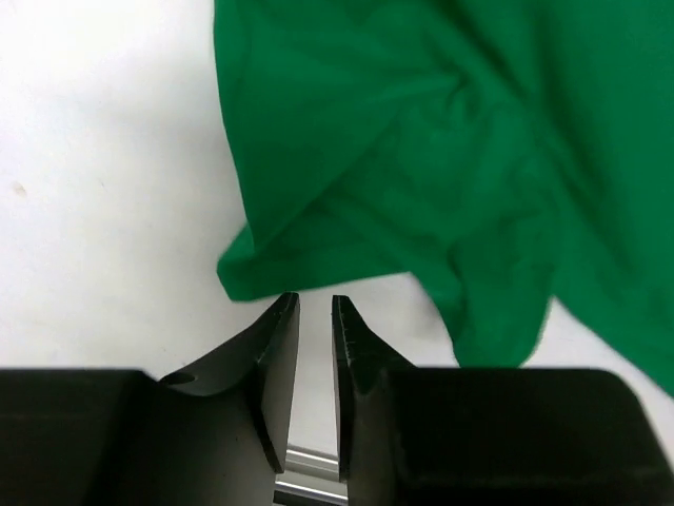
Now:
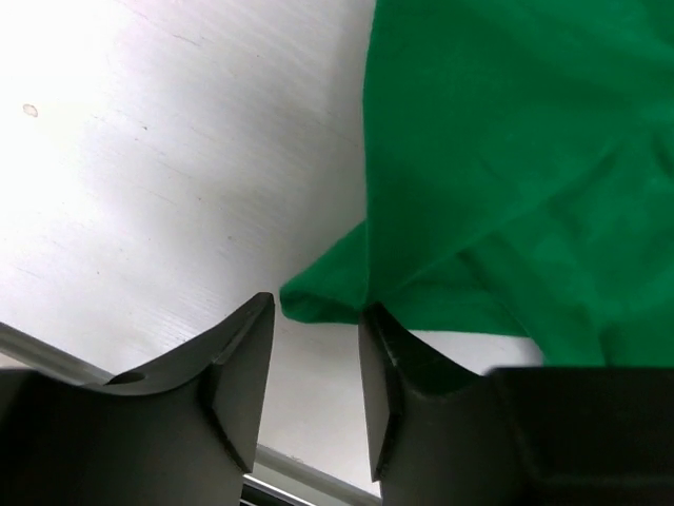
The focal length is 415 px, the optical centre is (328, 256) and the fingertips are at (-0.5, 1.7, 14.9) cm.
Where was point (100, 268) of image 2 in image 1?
[90, 304]
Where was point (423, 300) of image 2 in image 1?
[327, 259]
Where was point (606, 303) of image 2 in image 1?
[445, 227]
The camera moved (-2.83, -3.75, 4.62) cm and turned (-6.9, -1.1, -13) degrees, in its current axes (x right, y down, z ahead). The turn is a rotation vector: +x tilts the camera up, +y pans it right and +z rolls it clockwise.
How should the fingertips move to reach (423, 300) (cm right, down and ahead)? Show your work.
Match in image 1: (327, 259)
Lens distortion: small
Corrected for the turn = (327, 259) rotated by (6.9, 1.1, 13) degrees = (340, 210)
Shift in y = 210 - 300 = -90 px
Pixels from centre = 210 - 256 = -46 px
Depth = (focal length * move down - pixels from centre * move ahead) / shift = (415 * (-3.75) - (-46) * 4.62) / (-90) = (-1556.25 - (-212.52)) / (-90) = -1343.73 / (-90) = 14.9 cm
Right of the camera = (x - centre x) * depth / focal length = (423 - 328) * 14.9 / 415 = 3.4 cm
Down from the camera = (y - centre y) * depth / focal length = (300 - 256) * 14.9 / 415 = 1.6 cm
Offset = (right, down, depth) - fingertips = (3.4, 1.6, 14.9) - (-0.5, 1.7, 14.9) = (3.9, -0.1, 0.0) cm
Between the fingers? maybe
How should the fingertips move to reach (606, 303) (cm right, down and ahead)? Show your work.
Match in image 1: (445, 227)
Lens distortion: small
Corrected for the turn = (445, 227) rotated by (6.9, 1.1, 13) degrees = (464, 205)
Shift in x = 464 - 606 = -142 px
Pixels from centre = 464 - 328 = 136 px
Depth = (focal length * move right - pixels from centre * move ahead) / shift = (415 * (-2.83) - 136 * 4.62) / (-142) = (-1174.45 - 628.32) / (-142) = -1802.77 / (-142) = 12.7 cm
Right of the camera = (x - centre x) * depth / focal length = (606 - 328) * 12.7 / 415 = 8.5 cm
Down from the camera = (y - centre y) * depth / focal length = (303 - 256) * 12.7 / 415 = 1.4 cm
Offset = (right, down, depth) - fingertips = (8.5, 1.4, 12.7) - (-0.5, 1.7, 14.9) = (9.0, -0.3, -2.2) cm
Between the fingers? no
